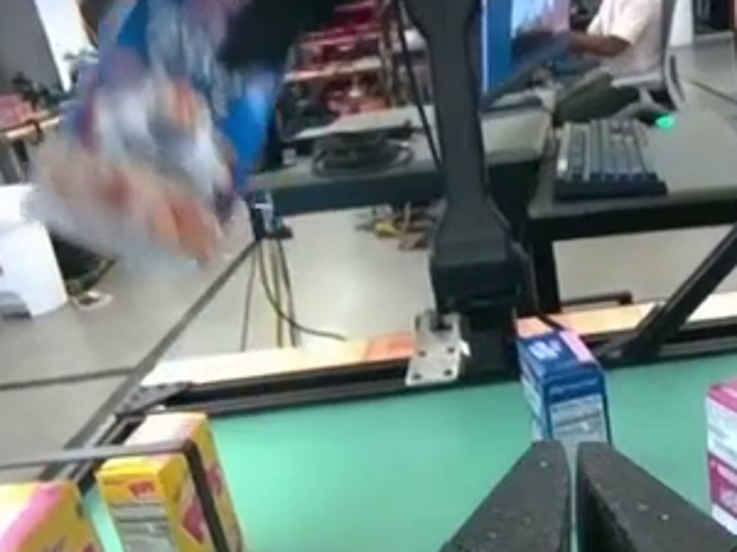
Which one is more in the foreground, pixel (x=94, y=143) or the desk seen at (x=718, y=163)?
pixel (x=94, y=143)
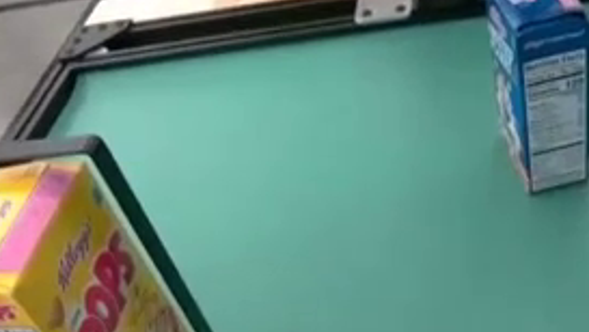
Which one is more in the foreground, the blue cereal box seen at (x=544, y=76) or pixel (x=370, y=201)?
blue cereal box seen at (x=544, y=76)
